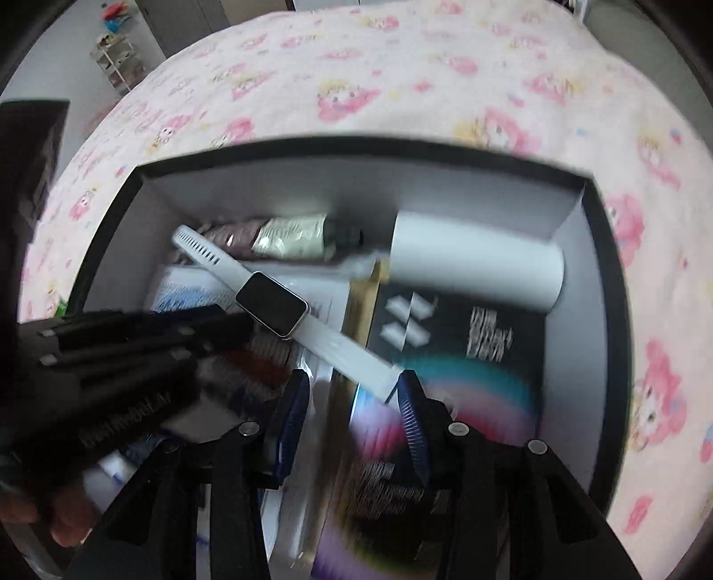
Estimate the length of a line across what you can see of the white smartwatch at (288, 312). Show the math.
True span ≈ 2.3 cm
Edge pixels: (275, 332), (299, 297)
Apparent span = sqrt((299 - 275)^2 + (332 - 297)^2) = 42 px
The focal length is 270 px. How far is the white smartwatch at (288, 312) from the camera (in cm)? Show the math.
Depth = focal length * true span / apparent span = 270 * 2.3 / 42 = 14.8 cm
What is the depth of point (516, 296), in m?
0.132
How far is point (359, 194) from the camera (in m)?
0.140
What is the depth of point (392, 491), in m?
0.113
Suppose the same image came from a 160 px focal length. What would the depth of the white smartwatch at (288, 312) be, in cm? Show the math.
Depth = focal length * true span / apparent span = 160 * 2.3 / 42 = 8.8 cm
